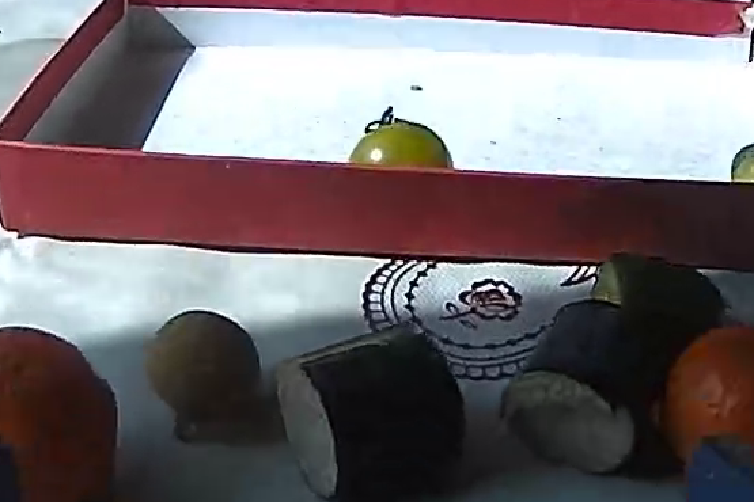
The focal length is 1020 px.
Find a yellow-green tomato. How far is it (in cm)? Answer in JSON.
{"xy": [397, 147], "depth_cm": 32.9}
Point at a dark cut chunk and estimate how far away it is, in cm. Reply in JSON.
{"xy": [377, 414], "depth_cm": 22.1}
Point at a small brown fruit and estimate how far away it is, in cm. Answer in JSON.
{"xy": [205, 356], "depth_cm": 24.7}
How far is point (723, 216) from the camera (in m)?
0.311
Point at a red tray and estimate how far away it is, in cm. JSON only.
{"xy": [451, 210], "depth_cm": 31.3}
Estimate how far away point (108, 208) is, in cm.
31.9
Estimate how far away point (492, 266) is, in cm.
32.3
